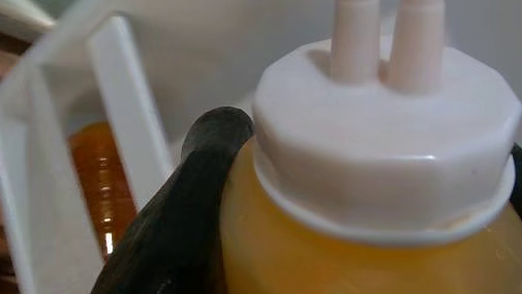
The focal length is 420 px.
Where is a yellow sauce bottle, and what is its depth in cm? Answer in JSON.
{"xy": [351, 198], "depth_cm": 5.4}
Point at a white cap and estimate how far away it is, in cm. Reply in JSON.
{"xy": [387, 134], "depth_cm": 5.4}
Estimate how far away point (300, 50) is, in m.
0.070
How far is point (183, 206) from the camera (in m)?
0.060
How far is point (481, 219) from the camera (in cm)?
5.6
